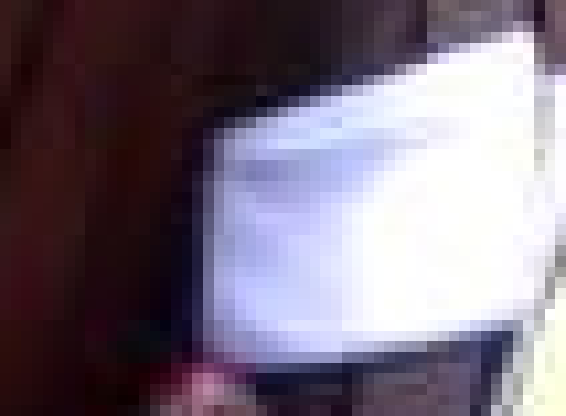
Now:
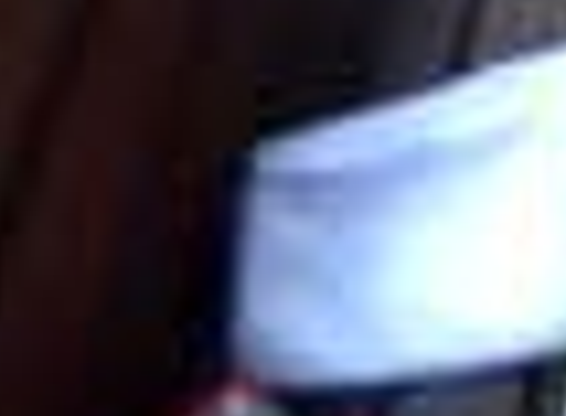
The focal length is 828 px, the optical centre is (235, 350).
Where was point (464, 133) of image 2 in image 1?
[419, 116]
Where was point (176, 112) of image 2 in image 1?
[137, 103]
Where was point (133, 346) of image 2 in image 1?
[104, 333]
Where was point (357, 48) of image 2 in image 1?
[312, 34]
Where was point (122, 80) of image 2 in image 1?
[86, 71]
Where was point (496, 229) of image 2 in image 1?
[453, 209]
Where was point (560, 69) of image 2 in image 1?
[511, 51]
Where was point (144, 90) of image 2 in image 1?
[107, 81]
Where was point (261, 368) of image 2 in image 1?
[229, 348]
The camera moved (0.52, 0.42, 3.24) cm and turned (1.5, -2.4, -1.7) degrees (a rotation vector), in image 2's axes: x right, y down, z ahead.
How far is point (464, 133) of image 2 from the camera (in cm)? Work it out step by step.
Match in image 1: (419, 116)
Lens distortion: too large to triangulate
Depth by eye ≈ 90.5 cm
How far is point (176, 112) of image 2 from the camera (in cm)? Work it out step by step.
Match in image 1: (137, 103)
Lens distortion: too large to triangulate
Depth by eye ≈ 106.3 cm
